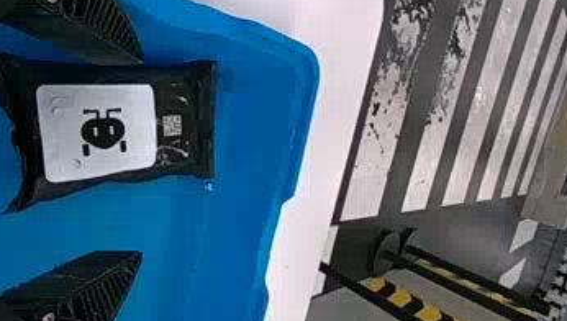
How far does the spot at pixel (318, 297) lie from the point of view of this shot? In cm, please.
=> 201.0 cm
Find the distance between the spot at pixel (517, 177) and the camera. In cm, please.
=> 475.0 cm
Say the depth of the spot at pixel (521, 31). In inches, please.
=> 128.3 in
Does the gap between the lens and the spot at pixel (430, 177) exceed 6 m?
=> No
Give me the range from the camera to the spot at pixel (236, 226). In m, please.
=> 0.305 m
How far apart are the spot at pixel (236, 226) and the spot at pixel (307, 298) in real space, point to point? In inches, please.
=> 9.5 in
